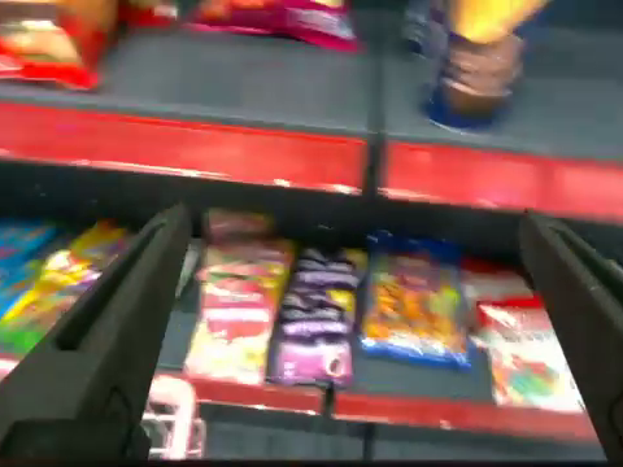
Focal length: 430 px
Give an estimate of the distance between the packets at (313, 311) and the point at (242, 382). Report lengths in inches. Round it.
6 in
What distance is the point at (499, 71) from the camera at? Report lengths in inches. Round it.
11 in
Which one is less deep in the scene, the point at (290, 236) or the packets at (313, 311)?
The packets at (313, 311)
